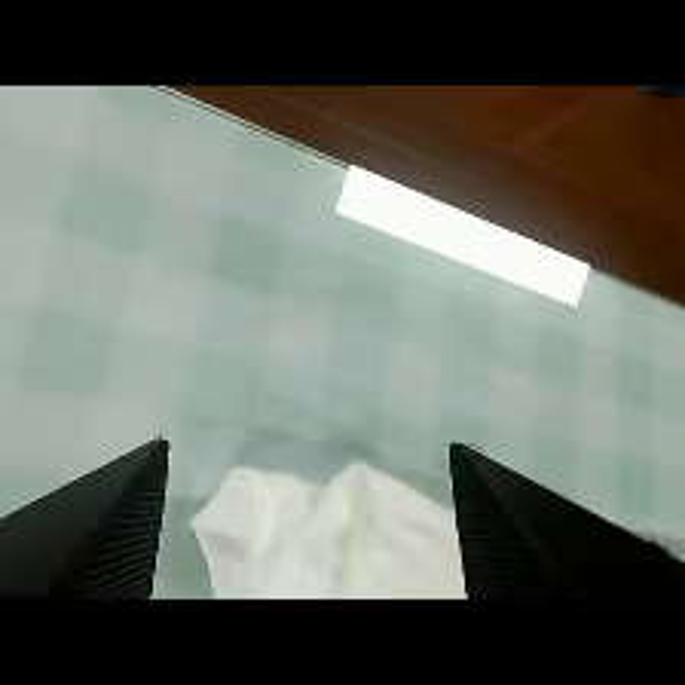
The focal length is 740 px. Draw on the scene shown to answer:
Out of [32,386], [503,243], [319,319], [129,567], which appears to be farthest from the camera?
[503,243]

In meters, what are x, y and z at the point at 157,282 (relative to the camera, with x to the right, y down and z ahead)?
(-0.080, -0.035, 0.364)

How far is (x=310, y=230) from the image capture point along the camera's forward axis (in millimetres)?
416

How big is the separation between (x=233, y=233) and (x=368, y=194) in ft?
0.316

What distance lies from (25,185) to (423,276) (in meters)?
0.229

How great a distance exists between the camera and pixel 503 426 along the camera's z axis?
17.71 inches

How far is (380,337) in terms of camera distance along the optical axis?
421mm

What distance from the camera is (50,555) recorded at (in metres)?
0.078

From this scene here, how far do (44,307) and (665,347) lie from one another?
1.451 ft

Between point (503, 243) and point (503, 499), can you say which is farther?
point (503, 243)

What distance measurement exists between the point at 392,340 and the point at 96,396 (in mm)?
171

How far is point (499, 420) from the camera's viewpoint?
44.9 cm

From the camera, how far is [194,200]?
38.6 cm

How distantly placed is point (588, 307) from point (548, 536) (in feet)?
1.516

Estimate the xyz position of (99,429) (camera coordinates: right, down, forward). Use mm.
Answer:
(-99, 34, 333)

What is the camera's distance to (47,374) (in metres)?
0.329

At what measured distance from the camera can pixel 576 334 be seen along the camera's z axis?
0.504 meters

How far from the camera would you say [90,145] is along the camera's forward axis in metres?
0.364

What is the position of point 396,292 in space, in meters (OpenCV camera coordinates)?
(0.045, -0.037, 0.435)

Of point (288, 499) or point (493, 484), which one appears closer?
point (493, 484)

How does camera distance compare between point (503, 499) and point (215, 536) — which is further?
point (215, 536)

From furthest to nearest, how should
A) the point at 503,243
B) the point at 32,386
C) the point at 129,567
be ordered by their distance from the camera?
the point at 503,243
the point at 32,386
the point at 129,567
